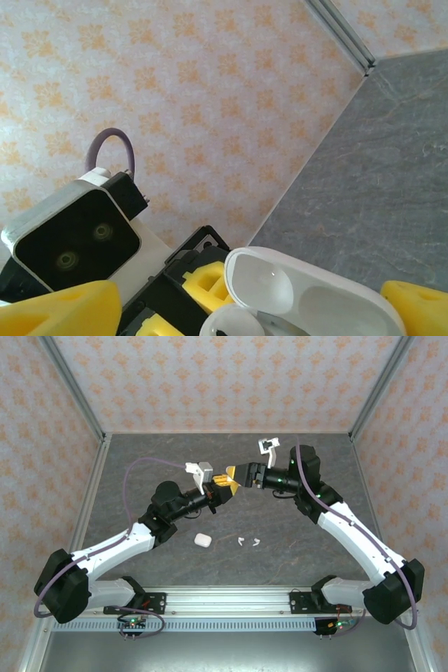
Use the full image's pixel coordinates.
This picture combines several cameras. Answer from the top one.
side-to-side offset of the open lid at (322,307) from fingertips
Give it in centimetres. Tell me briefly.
Approximately 2.0 cm to the right.
